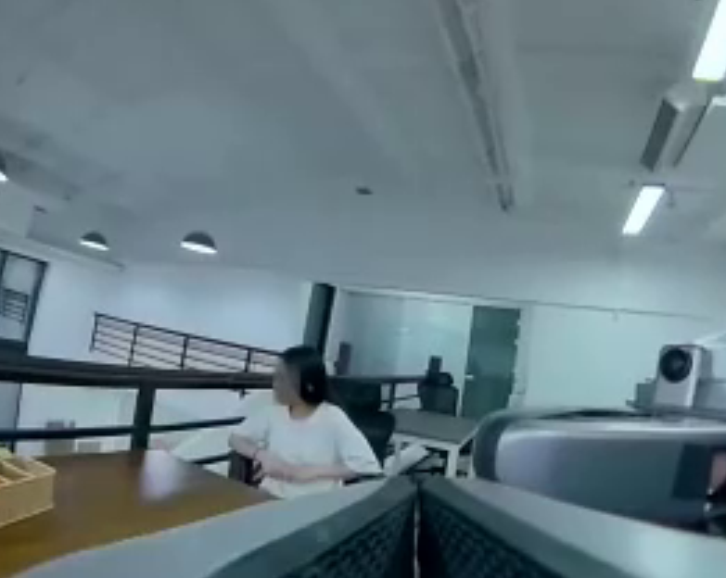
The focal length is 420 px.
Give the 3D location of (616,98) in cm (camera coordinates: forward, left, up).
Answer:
(294.7, -209.9, 162.4)

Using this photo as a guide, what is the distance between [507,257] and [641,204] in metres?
2.299

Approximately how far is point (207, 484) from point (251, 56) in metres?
3.532

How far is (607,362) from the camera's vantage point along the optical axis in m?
4.853

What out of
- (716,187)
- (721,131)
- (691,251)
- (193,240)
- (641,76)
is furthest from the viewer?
(193,240)

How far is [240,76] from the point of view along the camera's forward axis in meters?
3.799

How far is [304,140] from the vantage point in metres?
4.898

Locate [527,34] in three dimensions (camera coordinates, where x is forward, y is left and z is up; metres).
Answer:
(2.584, -1.142, 1.851)

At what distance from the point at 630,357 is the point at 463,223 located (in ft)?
9.721

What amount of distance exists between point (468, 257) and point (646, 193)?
284.6cm

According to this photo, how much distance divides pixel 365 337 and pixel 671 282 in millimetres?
4678

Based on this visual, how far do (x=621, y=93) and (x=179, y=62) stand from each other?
13.290 ft

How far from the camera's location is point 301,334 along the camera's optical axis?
6.589 m

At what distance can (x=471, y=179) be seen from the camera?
5.195m

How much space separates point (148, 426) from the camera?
5.178 ft

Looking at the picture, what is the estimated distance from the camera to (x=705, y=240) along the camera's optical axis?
14.763ft

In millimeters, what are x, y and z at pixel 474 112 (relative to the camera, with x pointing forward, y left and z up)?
(3566, -994, 1630)

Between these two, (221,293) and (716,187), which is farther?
(221,293)

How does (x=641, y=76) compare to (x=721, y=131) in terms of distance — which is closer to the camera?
(x=721, y=131)

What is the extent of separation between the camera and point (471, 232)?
19.145 ft

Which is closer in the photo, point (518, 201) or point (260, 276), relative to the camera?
point (518, 201)

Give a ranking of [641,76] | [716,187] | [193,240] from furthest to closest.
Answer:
[193,240]
[716,187]
[641,76]

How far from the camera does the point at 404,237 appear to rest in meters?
6.186
